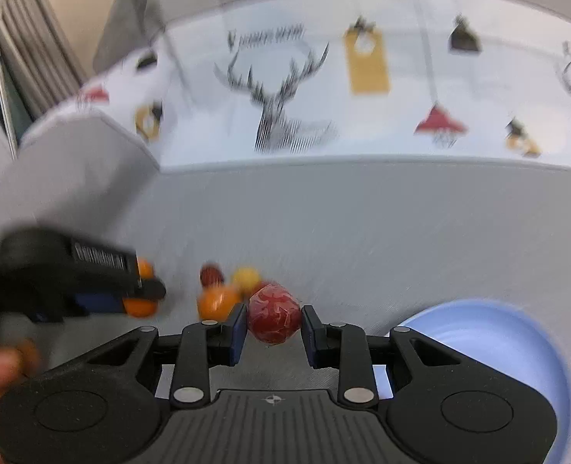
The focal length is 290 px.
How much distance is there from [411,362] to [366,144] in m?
0.349

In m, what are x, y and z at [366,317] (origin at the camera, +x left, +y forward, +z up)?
(-0.068, 0.229, -0.071)

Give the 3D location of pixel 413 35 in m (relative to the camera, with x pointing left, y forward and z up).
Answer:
(-0.199, 0.337, 0.303)

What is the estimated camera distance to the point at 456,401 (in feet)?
0.160

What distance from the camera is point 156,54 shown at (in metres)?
0.439

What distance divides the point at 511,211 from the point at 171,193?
439 millimetres

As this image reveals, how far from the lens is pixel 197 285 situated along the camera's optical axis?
284mm

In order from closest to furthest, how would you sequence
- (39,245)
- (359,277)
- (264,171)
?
(39,245) < (359,277) < (264,171)

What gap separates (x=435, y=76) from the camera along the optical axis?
0.352 m

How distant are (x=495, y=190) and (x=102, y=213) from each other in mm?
486

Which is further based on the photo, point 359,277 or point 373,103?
point 373,103

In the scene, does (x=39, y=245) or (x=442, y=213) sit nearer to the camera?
(x=39, y=245)

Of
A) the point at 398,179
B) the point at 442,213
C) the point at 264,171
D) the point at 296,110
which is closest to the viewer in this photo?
the point at 442,213

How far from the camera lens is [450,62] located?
1.102ft

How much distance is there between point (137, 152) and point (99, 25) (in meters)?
0.622

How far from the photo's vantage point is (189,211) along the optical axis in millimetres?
358

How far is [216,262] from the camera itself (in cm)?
29.9

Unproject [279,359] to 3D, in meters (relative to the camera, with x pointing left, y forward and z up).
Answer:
(0.004, 0.220, -0.104)

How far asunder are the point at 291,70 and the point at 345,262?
0.328 meters

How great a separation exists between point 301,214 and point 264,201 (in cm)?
5.2

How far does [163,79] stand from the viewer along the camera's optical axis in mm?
428

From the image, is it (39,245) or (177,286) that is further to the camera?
(177,286)

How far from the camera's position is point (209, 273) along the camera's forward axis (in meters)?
0.273
